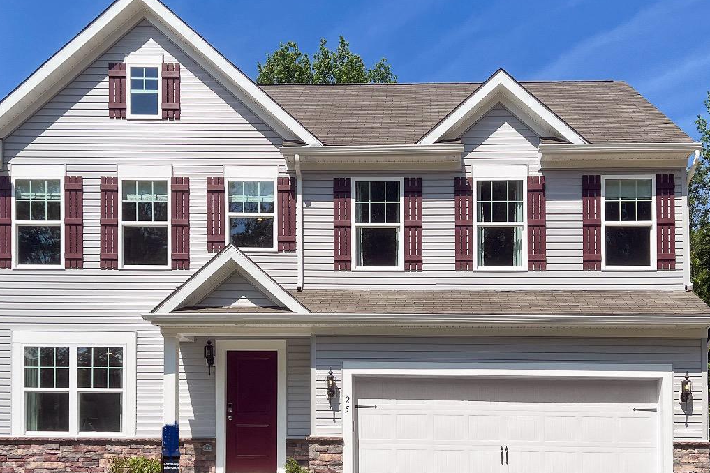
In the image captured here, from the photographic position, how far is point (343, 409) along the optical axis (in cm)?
1254

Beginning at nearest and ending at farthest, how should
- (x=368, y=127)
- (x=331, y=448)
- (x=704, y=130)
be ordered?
(x=331, y=448)
(x=368, y=127)
(x=704, y=130)

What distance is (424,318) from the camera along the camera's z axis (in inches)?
489

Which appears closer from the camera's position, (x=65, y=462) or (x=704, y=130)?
(x=65, y=462)

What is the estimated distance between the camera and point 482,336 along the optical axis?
1270cm

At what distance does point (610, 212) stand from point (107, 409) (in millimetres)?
9727

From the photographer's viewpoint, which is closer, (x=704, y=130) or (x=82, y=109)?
(x=82, y=109)

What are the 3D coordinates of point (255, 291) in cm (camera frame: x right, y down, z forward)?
(-166, 93, 1288)

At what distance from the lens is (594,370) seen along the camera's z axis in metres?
12.6

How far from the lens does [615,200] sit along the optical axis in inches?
558

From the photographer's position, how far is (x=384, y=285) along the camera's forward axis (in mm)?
14052

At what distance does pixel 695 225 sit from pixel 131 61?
2164 cm

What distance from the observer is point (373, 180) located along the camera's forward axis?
47.2 ft

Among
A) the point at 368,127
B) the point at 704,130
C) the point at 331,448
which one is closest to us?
the point at 331,448

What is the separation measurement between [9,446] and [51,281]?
303 centimetres

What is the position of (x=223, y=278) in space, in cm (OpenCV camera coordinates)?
(-222, 70, 1294)

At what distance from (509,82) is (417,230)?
10.2 feet

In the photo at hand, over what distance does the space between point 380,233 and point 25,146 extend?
6794mm

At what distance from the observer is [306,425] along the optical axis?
44.6 feet

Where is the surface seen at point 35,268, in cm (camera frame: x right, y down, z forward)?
(-587, 58, 1404)

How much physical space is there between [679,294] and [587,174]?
2.64m

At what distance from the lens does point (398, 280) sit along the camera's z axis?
14063mm
